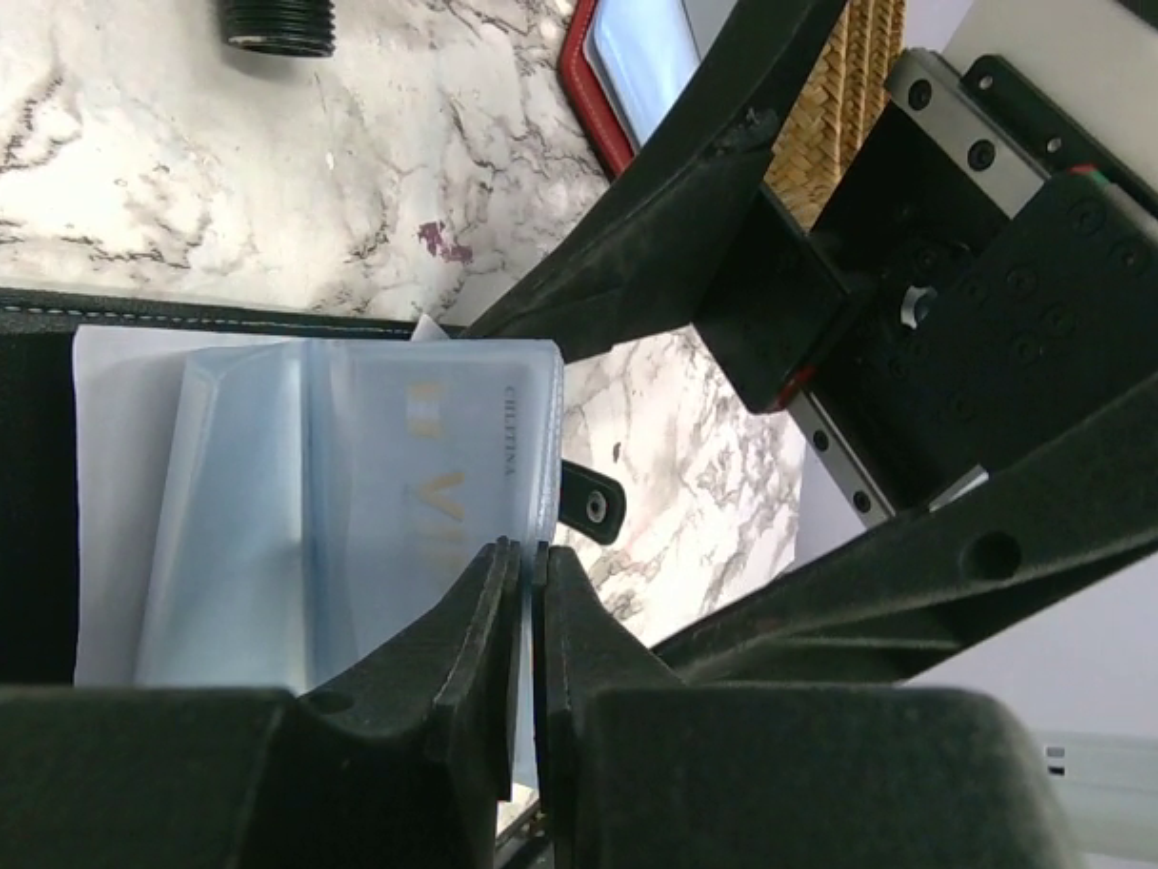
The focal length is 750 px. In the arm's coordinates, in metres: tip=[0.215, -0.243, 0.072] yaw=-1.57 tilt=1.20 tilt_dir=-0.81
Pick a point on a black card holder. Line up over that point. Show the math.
Black card holder: pixel (12, 456)
Going straight down, the gripper lands at: (434, 546)
Gap right in the image: about -0.062 m
Gap up in the image: about 0.026 m
Image right, in the arm's axes = (cos(yaw), sin(yaw)) = (cos(-1.57), sin(-1.57)) = (0.001, -1.000)
Image up, in the arm's axes = (-sin(yaw), cos(yaw)) = (1.000, 0.001)
Move = gap right * image right + gap up * image up = -0.062 * (0.001, -1.000) + 0.026 * (1.000, 0.001) = (0.026, 0.062) m
New position = tip + move = (0.215, -0.243) + (0.026, 0.062) = (0.241, -0.181) m
Distance to move = sqrt(0.026^2 + 0.062^2) = 0.067 m
Already lined up (within 0.02 m)? 0.067 >= 0.02, so no
